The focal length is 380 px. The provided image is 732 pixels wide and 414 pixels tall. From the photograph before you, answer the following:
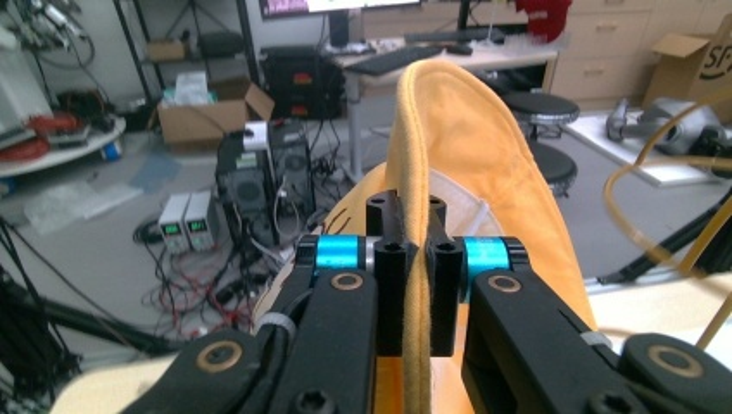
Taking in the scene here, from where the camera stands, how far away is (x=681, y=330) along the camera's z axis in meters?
0.362

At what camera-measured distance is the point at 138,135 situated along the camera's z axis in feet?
8.248

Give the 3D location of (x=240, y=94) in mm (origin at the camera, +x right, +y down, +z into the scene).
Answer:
(-779, -700, 2319)

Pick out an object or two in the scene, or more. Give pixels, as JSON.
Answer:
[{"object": "hat", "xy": [482, 173]}]

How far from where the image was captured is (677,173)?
6.114ft

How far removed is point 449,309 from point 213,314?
130.9cm

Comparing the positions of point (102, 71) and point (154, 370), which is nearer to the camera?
point (154, 370)

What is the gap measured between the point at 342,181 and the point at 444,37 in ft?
2.664

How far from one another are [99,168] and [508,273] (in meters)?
2.579

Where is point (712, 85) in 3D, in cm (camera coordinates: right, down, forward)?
(210.2, -73.9, 226.5)

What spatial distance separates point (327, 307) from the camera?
6.4cm

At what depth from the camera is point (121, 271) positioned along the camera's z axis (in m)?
1.419

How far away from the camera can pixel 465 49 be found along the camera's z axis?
1.418 metres

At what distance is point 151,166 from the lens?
83.69 inches

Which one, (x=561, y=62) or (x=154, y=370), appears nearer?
(x=154, y=370)

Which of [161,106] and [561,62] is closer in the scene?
[161,106]

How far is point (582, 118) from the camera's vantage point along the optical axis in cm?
250.1

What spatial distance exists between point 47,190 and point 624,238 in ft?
9.021
